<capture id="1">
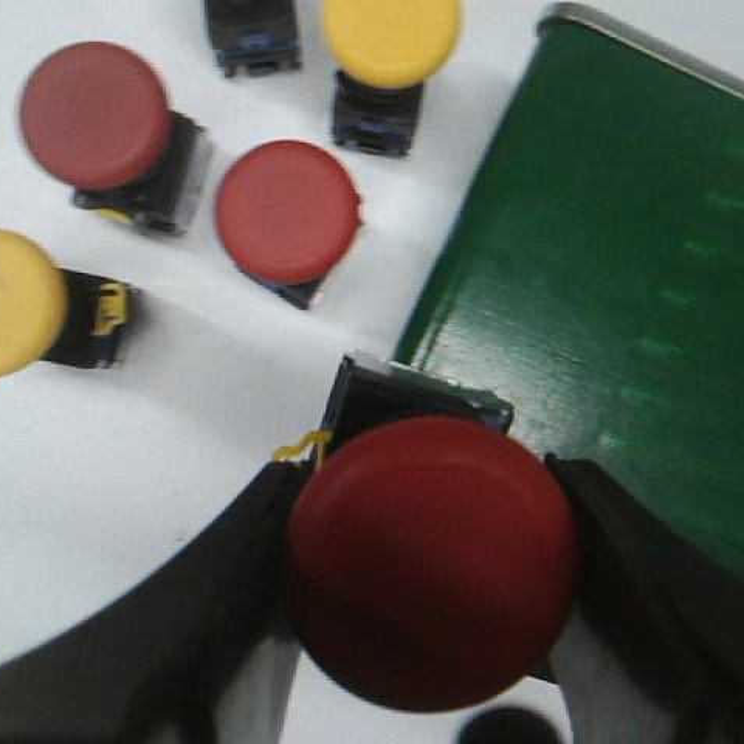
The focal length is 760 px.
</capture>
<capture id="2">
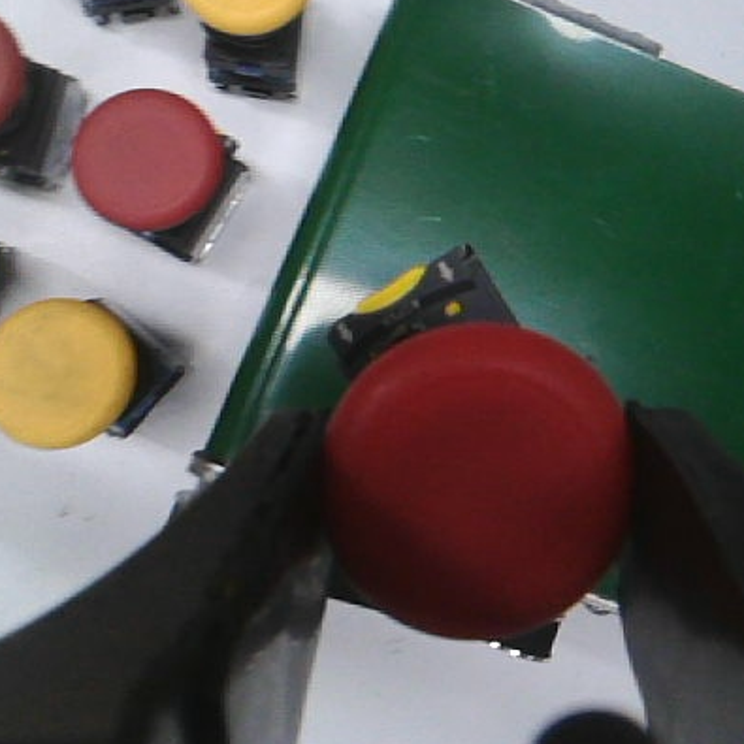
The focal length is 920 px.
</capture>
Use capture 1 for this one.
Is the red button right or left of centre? left
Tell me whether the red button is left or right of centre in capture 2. left
